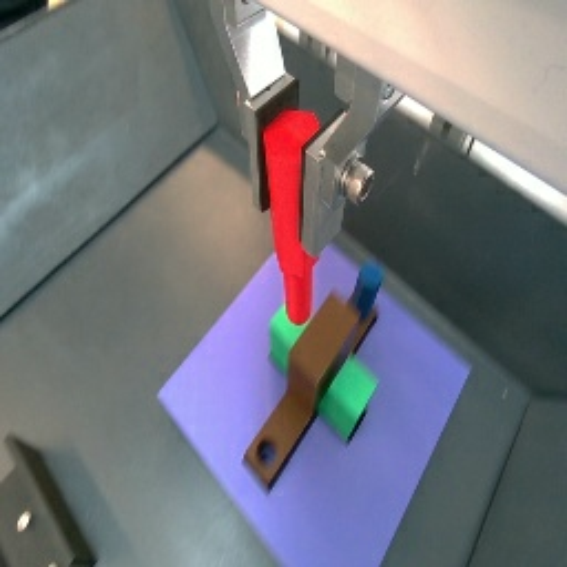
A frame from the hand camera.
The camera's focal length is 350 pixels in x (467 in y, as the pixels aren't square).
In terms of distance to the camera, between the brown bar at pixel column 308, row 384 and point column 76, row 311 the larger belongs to point column 76, row 311.
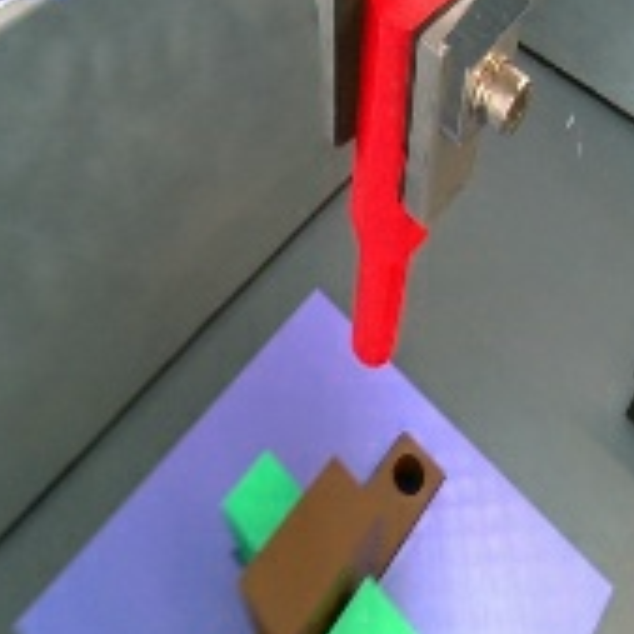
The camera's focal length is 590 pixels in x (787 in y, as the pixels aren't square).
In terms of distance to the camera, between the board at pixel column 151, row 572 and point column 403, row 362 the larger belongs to point column 403, row 362.
